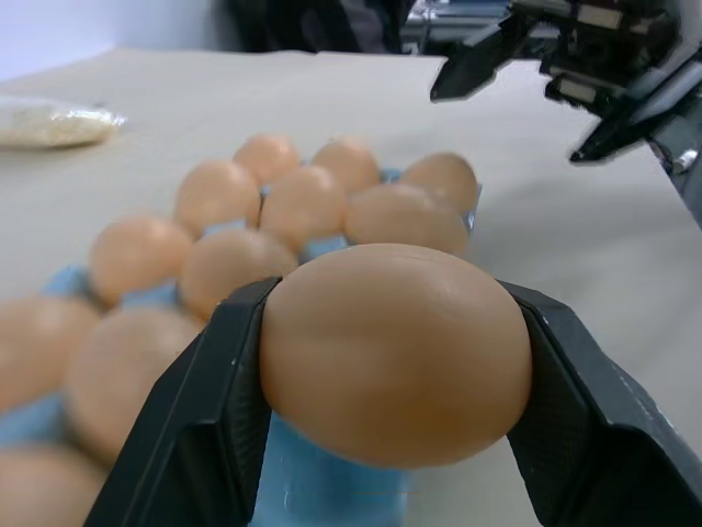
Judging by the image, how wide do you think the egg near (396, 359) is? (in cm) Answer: Maybe 4.6 cm.
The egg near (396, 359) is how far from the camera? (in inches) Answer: Approximately 2.6 in.
